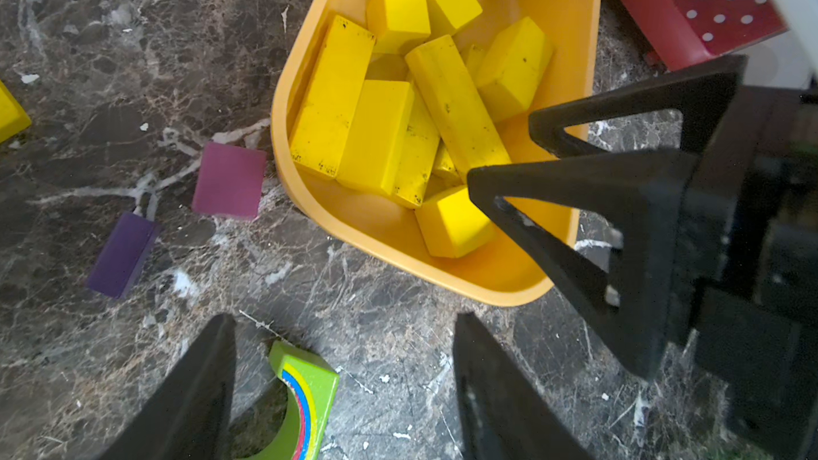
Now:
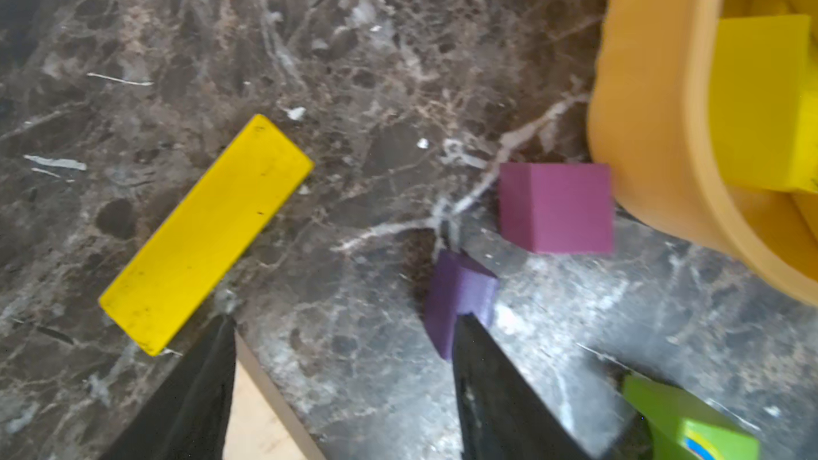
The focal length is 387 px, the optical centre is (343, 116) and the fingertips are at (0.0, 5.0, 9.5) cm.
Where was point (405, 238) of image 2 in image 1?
[105, 202]
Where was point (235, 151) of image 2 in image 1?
out of view
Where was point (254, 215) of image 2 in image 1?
out of view
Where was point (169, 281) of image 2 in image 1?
out of view
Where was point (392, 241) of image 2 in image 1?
[91, 203]
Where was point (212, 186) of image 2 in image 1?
out of view
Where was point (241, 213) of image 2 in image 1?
out of view
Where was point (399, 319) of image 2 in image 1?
[78, 274]
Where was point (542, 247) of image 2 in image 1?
[200, 210]
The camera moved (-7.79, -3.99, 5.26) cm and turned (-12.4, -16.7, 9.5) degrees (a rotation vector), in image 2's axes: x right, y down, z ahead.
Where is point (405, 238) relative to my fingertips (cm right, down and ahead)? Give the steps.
Match in image 1: (105, 202)
Lens distortion: small
Corrected for the turn = (105, 202) rotated by (12.4, 16.7, -9.5) degrees = (252, 136)
Disparity in x = 252 - 405 = -153 px
Pixels from centre = 252 - 343 = -91 px
Depth = (focal length * move right - pixels from centre * move ahead) / disparity = (387 * (-7.79) - (-91) * 5.26) / (-153) = (-3014.73 - (-478.66)) / (-153) = -2536.07 / (-153) = 16.6 cm
Right of the camera: about 2.6 cm
Down from the camera: about 4.9 cm
From the fingertips = (right, down, depth) - fingertips = (2.6, 4.9, 16.6) - (0.0, 5.0, 9.5) = (2.6, -0.1, 7.1) cm
Is that point where the fingertips would close? no
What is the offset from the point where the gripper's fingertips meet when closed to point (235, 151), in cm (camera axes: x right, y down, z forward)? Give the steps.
Match in image 1: out of view, so can't triangulate
Estimated depth: about 15.1 cm
Right of the camera = (x - centre x) * depth / focal length = (235 - 343) * 15.1 / 387 = -4.2 cm
Down from the camera = (y - centre y) * depth / focal length = (151 - 116) * 15.1 / 387 = 1.4 cm
From the fingertips = (right, down, depth) - fingertips = (-4.2, 1.4, 15.1) - (0.0, 5.0, 9.5) = (-4.2, -3.6, 5.6) cm
Is that point where the fingertips would close? no
